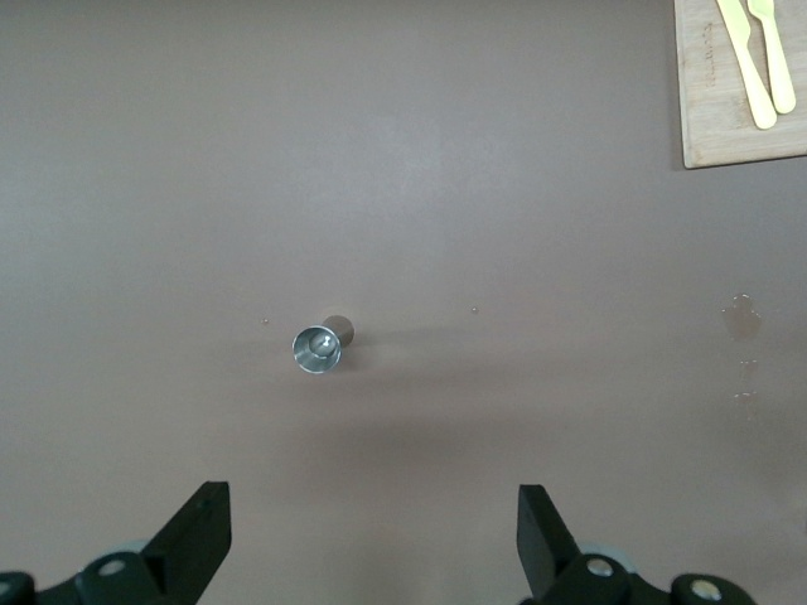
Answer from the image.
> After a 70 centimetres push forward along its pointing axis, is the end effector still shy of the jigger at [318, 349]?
no
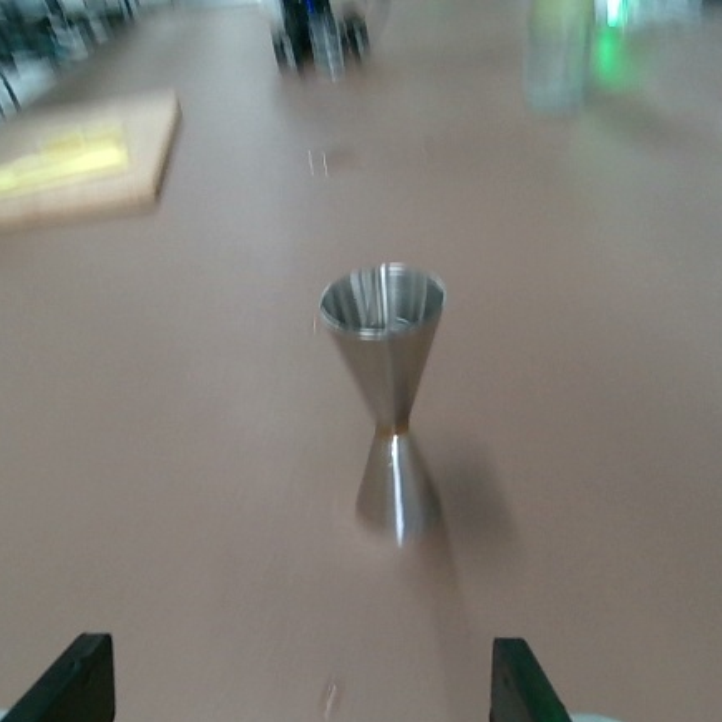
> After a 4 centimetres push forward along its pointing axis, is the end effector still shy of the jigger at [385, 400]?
yes
